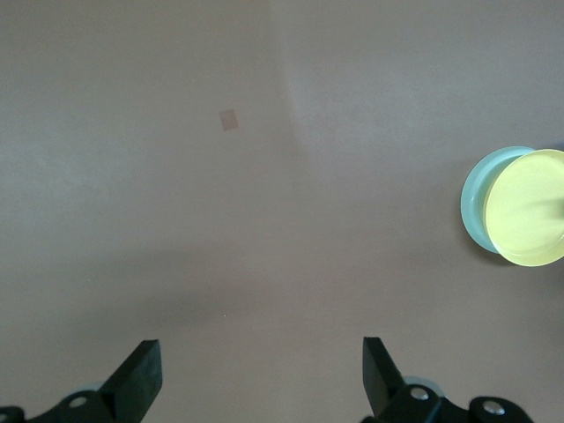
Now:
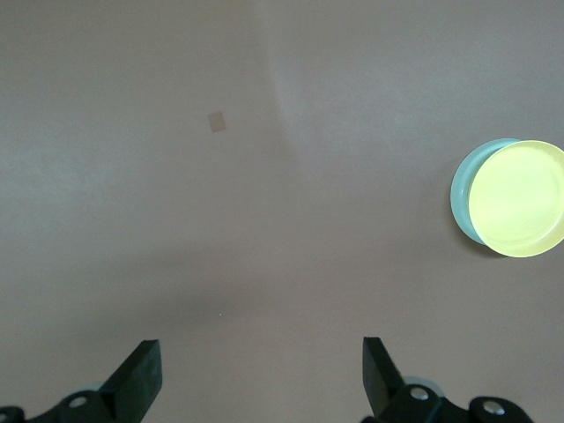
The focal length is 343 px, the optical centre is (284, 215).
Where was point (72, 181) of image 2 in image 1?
[78, 176]
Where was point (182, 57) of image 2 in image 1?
[196, 53]
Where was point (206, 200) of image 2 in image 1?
[215, 199]
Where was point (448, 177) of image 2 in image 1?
[460, 183]
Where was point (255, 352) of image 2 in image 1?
[259, 354]
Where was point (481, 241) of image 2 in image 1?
[494, 250]
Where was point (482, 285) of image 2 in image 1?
[490, 292]
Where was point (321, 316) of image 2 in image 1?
[327, 320]
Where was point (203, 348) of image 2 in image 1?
[206, 350]
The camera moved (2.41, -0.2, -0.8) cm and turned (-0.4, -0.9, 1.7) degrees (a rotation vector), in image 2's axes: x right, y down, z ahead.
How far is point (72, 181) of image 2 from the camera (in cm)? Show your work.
Match in image 1: (78, 176)
Lens distortion: small
Without the rotation = (78, 176) rotated by (0.4, 0.9, -1.7) degrees = (84, 180)
Parallax in x = 84 - 72 = 12 px
Pixels from centre = 84 - 284 = -200 px
Depth = (focal length * move right - pixels from centre * move ahead) / parallax = (343 * 2.41 - (-200) * (-0.8)) / 12 = (826.63 - 160) / 12 = 666.63 / 12 = 55.6 cm
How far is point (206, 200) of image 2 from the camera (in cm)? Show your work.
Match in image 1: (215, 199)
Lens distortion: small
Without the rotation = (215, 199) rotated by (0.4, 0.9, -1.7) degrees = (220, 199)
Parallax in x = 220 - 206 = 14 px
Pixels from centre = 220 - 284 = -64 px
Depth = (focal length * move right - pixels from centre * move ahead) / parallax = (343 * 2.41 - (-64) * (-0.8)) / 14 = (826.63 - 51.2) / 14 = 775.43 / 14 = 55.4 cm
